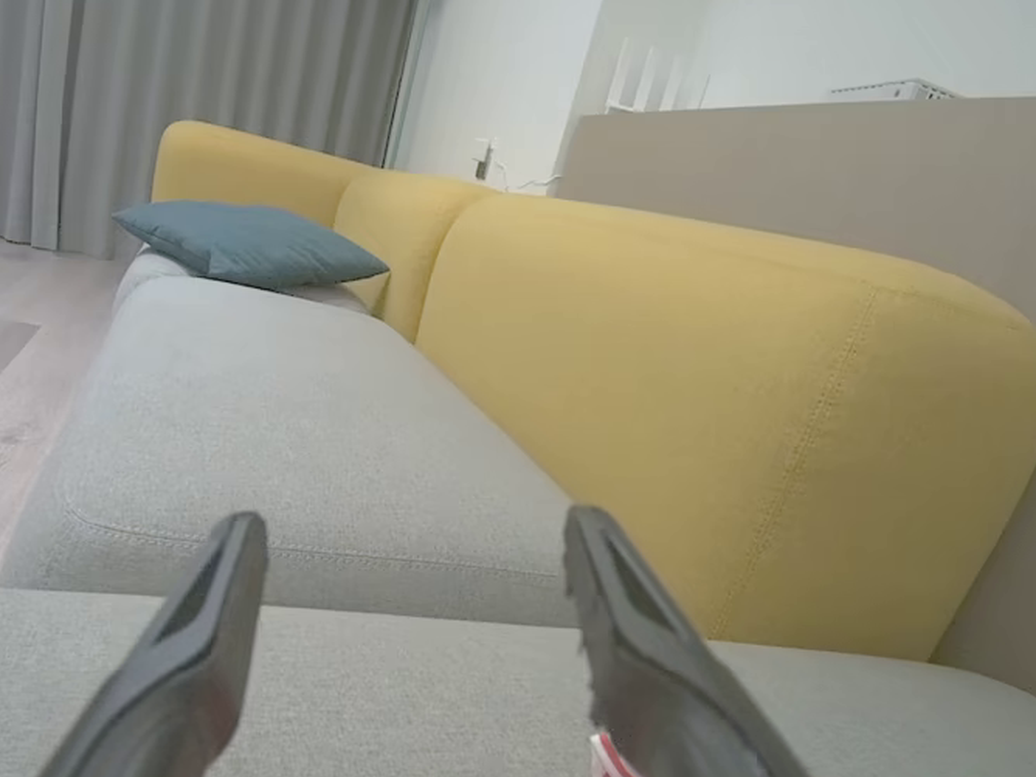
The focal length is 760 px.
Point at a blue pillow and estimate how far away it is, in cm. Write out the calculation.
Pixel: (255, 245)
Opposite edges: (117, 222), (386, 267)
Apparent size = sqrt((386 - 117)^2 + (267 - 222)^2) = 273 px
Physical size ≈ 63.5 cm
Distance from the camera = focal length * physical size / apparent size = 760 * 63.5 / 273 = 176.8 cm
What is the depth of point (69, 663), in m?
0.358
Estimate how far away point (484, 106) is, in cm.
236.2
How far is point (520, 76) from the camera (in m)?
2.126
